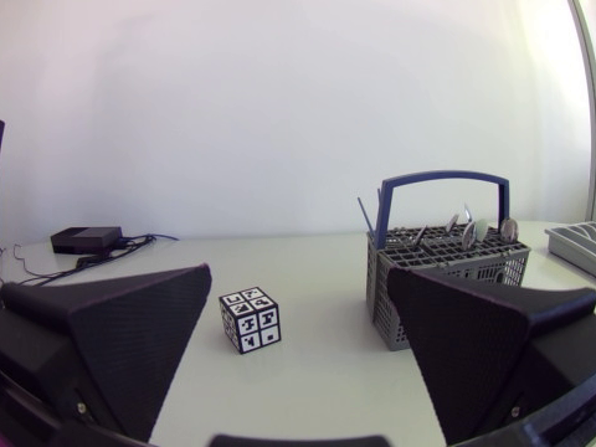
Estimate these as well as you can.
what is distance of the cube at [250, 322] to the camera
Answer: 329 mm
Is it the spot at [364, 270] or the basket at [420, 257] that's farther from the camera?
Answer: the spot at [364, 270]
How far into the scene is the spot at [424, 246], counting from the camera?
Answer: 347 mm
i need the depth for the spot at [452, 260]
Answer: 297 mm
Checking: how far is the spot at [270, 361] from my camera right now?
Answer: 319 mm
does the spot at [255, 239] sit further than 300 mm away from the lens
Write 1 for yes and 0 for no.
Answer: 1
I'd like to know the distance between the cube at [250, 322] and the spot at [452, 260].
Answer: 255 mm
In terms of depth, which comes first from the camera: the spot at [227, 314] or the spot at [165, 230]?
Answer: the spot at [227, 314]
